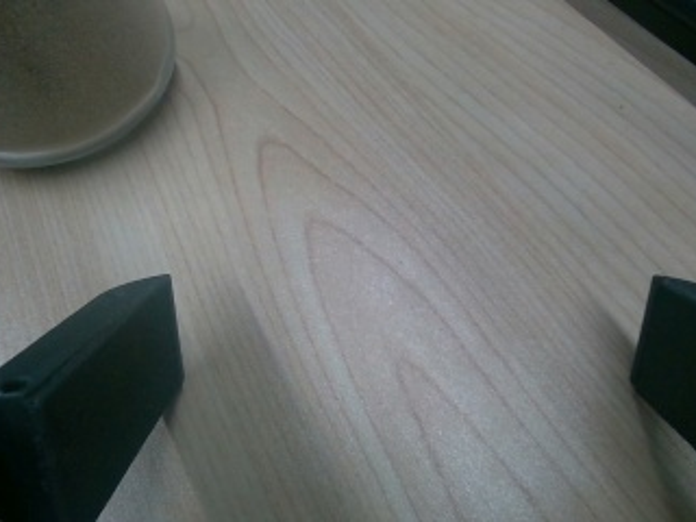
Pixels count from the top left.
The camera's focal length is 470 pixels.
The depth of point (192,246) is 9.4 centimetres.
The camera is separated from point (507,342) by 8.2 centimetres.
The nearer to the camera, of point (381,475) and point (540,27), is point (381,475).
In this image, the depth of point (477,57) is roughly 11.9 centimetres.
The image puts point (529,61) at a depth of 11.8 centimetres.
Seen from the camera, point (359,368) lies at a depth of 8.1 centimetres.
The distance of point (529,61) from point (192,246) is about 9.3 centimetres.
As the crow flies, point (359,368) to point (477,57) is 8.6 centimetres.
